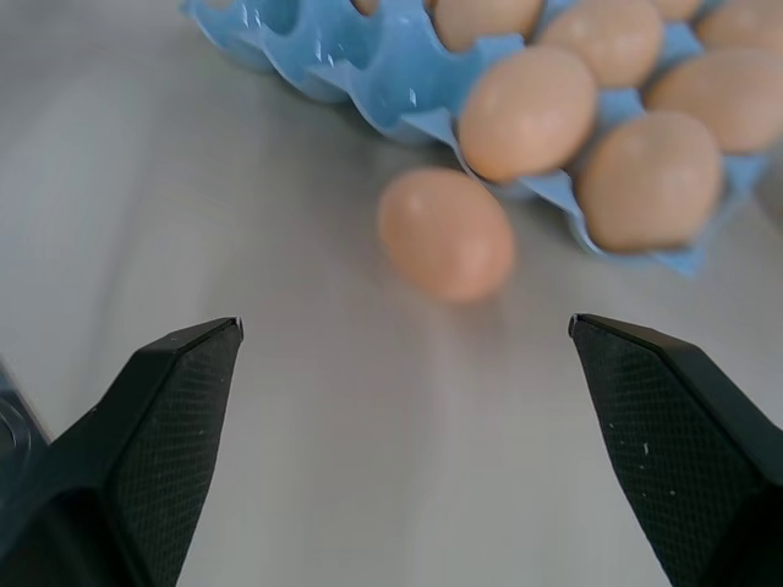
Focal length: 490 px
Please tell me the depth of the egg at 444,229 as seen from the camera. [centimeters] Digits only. 15.2
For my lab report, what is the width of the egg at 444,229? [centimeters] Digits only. 5.1
